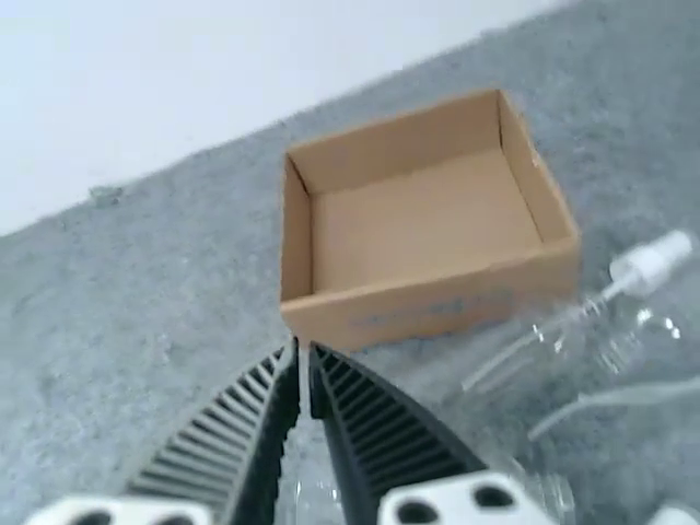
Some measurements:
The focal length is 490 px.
nearer item, the point at (684, 202) vs the cardboard box at pixel (416, 224) - the point at (684, 202)
the point at (474, 156) vs the point at (622, 500) farther - the point at (474, 156)
dist the point at (159, 345) to the cardboard box at pixel (416, 224) - 217mm
the point at (66, 394) depth from viewpoint - 372mm
distance camera to the point at (86, 442) - 343mm
camera-to-point at (691, 61) distance - 393mm
the point at (159, 345) range from camera - 373mm
